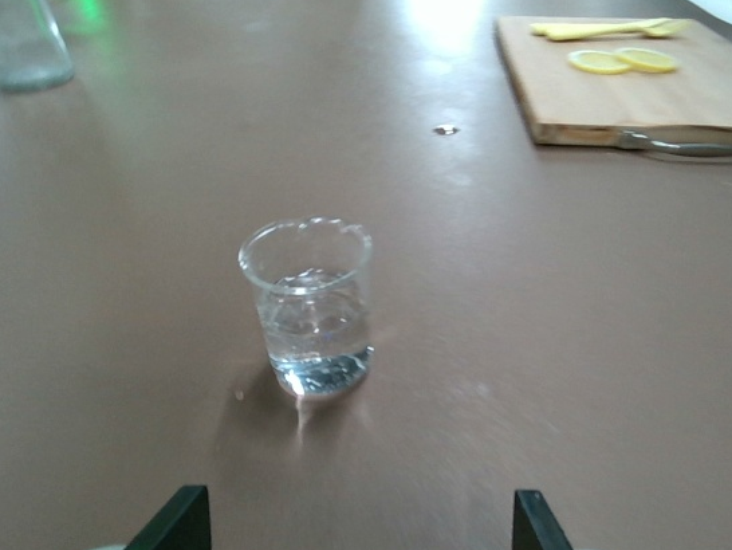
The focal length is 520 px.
Does the end effector need a leftward or rightward shift to align with the wooden cutting board at (x=666, y=101)?

right

How far is the wooden cutting board at (x=666, y=101) displaced vertically from the end effector's aim, in the end effector frame? Roughly is fine. Spell it out.

up eight inches

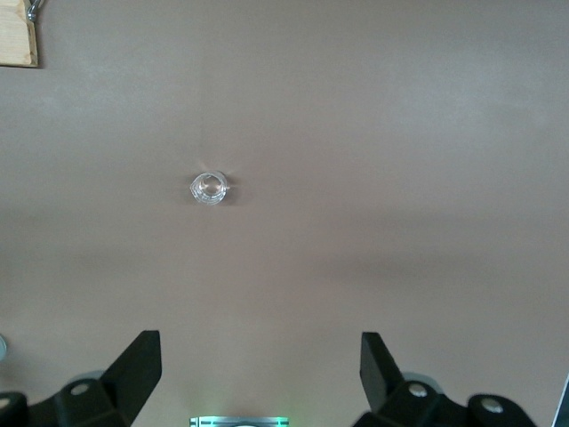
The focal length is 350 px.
Does the end effector need a leftward or rightward shift to align with the cup?

left

How far is the cup displaced vertically from the end effector's aim, in the end effector frame? Roughly is fine. Spell it out.

up two inches

